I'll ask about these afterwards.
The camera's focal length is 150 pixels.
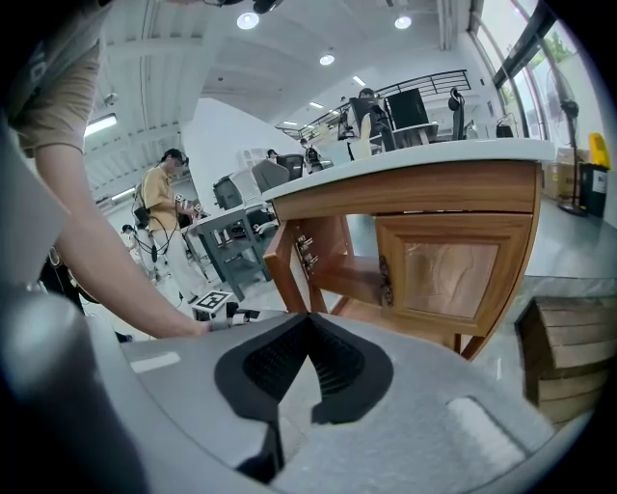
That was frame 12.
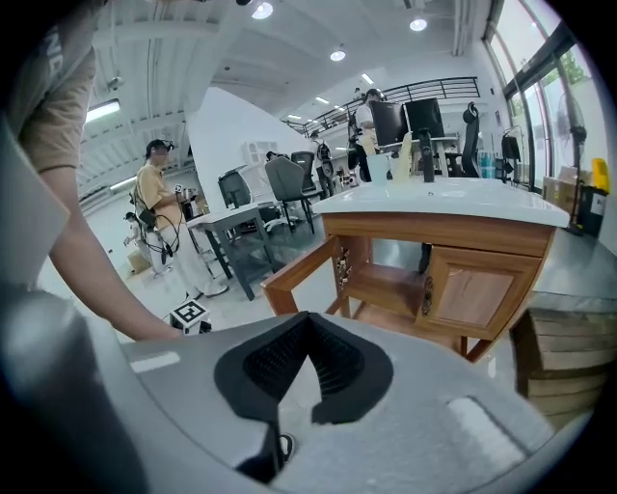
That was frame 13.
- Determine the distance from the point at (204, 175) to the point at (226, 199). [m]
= 0.58
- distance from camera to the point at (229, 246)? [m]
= 1.02
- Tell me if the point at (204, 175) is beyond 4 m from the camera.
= Nope.
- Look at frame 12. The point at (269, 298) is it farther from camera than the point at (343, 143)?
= Yep.
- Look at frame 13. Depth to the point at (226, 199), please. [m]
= 2.21
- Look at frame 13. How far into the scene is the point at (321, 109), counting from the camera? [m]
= 4.89
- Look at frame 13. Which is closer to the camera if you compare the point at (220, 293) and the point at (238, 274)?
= point at (238, 274)
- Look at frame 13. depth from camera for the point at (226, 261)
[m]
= 1.67
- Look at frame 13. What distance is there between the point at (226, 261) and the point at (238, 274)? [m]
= 0.72
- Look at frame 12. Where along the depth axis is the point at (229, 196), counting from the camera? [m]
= 2.07
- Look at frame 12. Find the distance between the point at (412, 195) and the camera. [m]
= 0.19
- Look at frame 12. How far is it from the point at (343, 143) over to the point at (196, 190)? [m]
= 2.63
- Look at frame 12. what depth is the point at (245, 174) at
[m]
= 1.51
